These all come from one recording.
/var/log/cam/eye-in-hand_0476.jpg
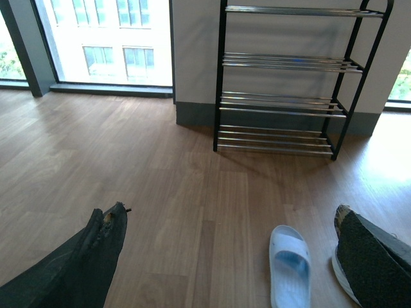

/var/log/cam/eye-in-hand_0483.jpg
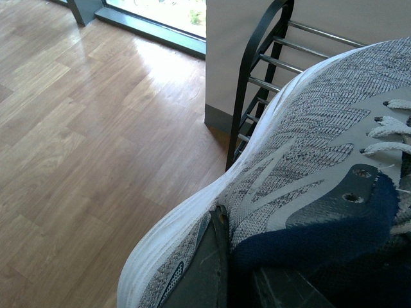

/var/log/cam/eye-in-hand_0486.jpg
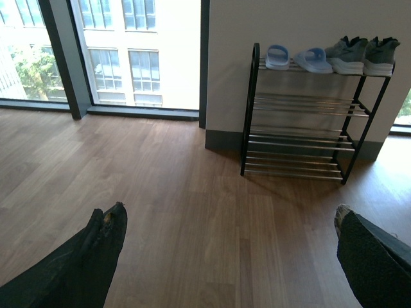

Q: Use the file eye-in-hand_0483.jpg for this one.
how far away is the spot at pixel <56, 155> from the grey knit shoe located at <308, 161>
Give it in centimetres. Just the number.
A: 94.4
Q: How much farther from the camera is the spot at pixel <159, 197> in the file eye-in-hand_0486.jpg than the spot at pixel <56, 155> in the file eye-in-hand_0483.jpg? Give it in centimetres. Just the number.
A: 22.0
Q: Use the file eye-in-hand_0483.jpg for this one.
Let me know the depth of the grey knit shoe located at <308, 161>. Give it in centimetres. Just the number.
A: 9.1
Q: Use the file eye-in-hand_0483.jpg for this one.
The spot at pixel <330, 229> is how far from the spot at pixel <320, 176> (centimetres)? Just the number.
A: 2.1
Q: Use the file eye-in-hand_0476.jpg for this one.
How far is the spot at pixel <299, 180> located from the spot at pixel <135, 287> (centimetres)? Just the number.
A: 61.1
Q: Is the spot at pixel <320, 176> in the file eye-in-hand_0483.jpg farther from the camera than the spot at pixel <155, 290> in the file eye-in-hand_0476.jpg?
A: no
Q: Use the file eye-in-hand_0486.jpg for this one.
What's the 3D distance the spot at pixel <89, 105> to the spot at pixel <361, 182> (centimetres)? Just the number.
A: 173.1
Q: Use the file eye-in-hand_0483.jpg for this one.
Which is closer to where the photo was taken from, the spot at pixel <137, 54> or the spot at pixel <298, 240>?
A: spot at pixel <298, 240>
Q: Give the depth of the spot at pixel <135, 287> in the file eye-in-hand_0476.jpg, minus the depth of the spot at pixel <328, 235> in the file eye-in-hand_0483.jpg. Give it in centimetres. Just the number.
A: 51.0
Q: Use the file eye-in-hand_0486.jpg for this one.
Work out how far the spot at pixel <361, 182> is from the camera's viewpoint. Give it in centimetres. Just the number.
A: 114.4
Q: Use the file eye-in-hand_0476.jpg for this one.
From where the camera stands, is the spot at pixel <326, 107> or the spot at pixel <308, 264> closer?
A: spot at pixel <308, 264>
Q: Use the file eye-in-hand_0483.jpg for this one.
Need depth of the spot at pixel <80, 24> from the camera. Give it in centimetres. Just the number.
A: 118.7
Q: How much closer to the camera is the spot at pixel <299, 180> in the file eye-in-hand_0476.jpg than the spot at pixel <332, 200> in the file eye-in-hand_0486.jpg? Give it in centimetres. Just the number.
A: 17.4
